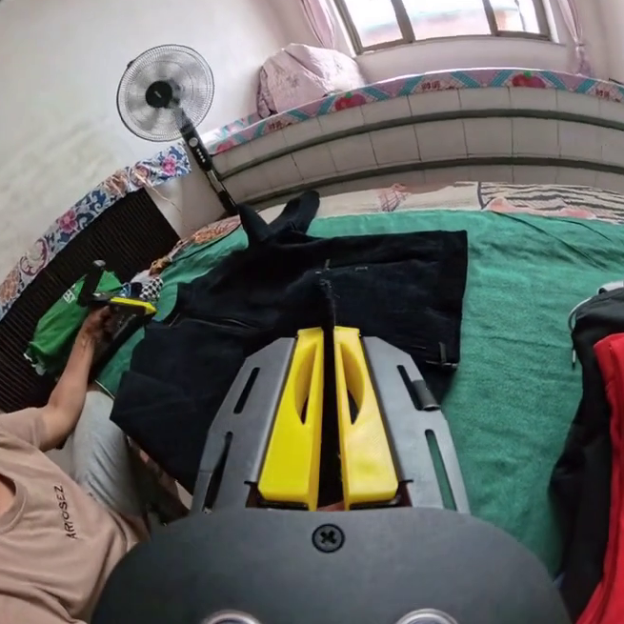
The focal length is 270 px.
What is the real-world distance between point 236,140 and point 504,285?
203.0 centimetres

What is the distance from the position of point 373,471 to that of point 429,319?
461 millimetres

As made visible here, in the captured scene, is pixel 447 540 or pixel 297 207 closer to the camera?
pixel 447 540

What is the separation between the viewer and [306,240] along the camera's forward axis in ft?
2.798

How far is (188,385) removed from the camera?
0.611 m

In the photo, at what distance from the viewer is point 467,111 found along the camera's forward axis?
1.079 meters

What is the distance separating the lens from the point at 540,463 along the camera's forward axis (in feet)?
0.835

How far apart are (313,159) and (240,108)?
4.871ft

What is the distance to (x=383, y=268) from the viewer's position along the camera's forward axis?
25.07 inches

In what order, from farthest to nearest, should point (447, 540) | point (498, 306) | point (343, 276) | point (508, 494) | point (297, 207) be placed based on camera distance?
point (297, 207)
point (343, 276)
point (498, 306)
point (508, 494)
point (447, 540)

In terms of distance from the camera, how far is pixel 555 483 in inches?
8.54

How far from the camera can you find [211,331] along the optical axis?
2.477 feet

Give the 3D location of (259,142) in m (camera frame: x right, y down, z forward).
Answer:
(-0.398, -1.223, 1.739)

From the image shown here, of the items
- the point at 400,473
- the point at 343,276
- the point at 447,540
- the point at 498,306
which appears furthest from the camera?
the point at 343,276

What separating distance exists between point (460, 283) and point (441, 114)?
128.6cm

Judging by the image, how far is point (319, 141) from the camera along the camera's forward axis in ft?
5.203

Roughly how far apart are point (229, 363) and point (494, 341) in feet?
1.905

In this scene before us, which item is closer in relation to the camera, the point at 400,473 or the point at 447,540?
the point at 447,540

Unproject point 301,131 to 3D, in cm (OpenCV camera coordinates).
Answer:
(-9.3, -118.8, 157.6)

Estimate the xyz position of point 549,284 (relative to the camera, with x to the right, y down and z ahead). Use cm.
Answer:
(50.7, -7.3, 43.8)

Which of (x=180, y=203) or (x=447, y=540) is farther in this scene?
(x=180, y=203)

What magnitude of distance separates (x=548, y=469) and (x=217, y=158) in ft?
8.212

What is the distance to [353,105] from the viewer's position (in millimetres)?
1323
